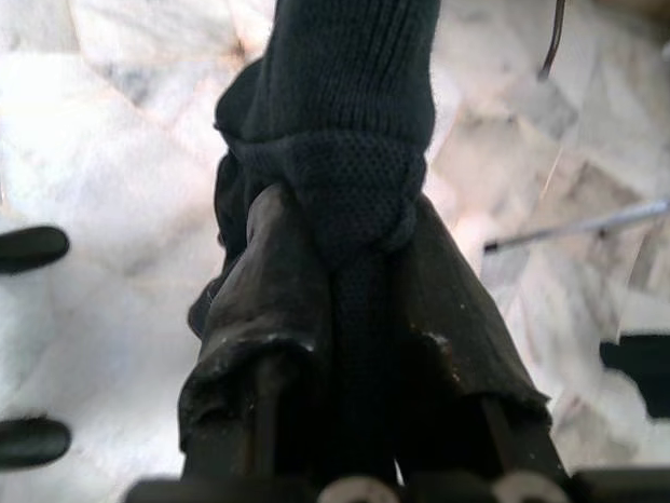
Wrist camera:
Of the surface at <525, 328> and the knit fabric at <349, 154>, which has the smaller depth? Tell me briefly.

It's the knit fabric at <349, 154>.

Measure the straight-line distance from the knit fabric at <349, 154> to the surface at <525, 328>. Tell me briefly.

100.4 centimetres or so.

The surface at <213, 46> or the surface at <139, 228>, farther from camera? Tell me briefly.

Looks like the surface at <213, 46>.

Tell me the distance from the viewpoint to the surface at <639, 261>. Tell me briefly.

I'd estimate 111.2 centimetres.

